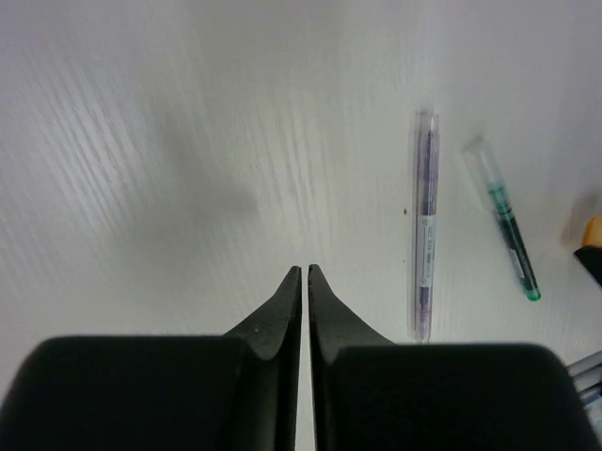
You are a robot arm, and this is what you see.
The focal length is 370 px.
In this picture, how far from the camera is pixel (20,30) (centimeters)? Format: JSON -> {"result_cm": 12.3}
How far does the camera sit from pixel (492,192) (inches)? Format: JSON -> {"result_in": 8.6}
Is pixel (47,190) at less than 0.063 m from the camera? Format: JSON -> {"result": false}
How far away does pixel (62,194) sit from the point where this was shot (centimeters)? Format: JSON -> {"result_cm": 14.6}
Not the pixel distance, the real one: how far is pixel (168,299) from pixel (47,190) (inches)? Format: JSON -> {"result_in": 2.8}
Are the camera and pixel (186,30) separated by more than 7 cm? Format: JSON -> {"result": true}
